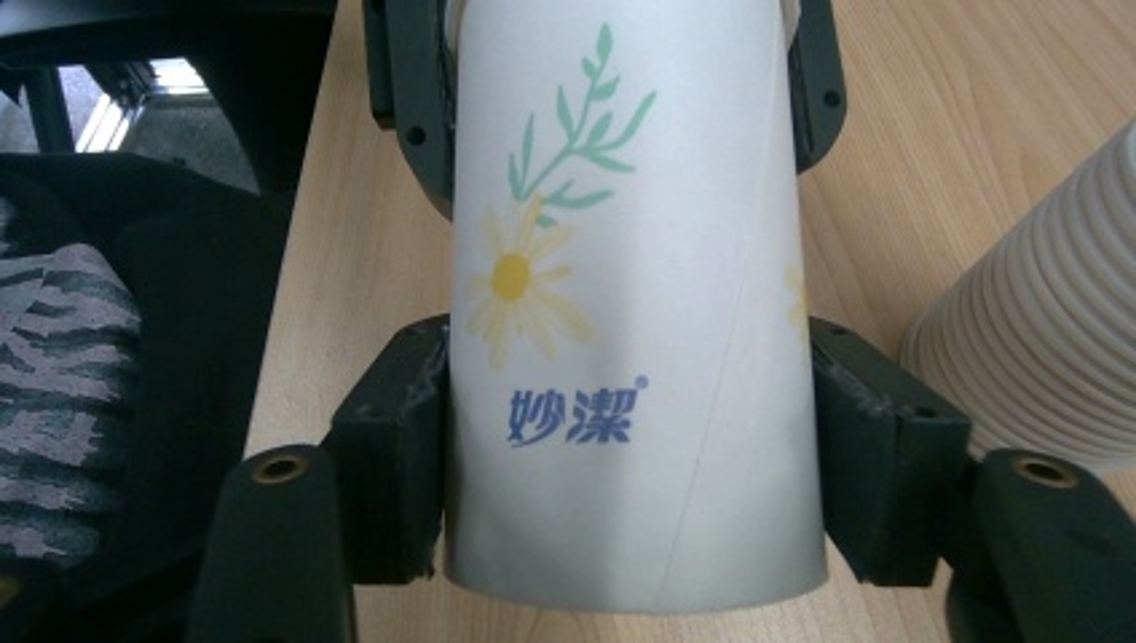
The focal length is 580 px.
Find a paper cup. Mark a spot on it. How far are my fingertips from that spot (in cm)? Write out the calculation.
Where the fingertips would meet: at (613, 354), depth ~ 11.2 cm
Paper cup: at (633, 494), depth ~ 6.6 cm
Ahead = object depth - fingertip depth = 6.6 - 11.2 = -4.6 cm
Right of the fingertips ~ -0.1 cm
Down from the fingertips ~ 1.3 cm
Total distance = sqrt(ahead**2 + right**2 + down**2) = sqrt((-4.6)**2 + (-0.1)**2 + 1.3**2) = 4.8 cm
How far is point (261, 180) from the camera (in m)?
0.49
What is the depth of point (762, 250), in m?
0.07
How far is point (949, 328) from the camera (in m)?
0.19
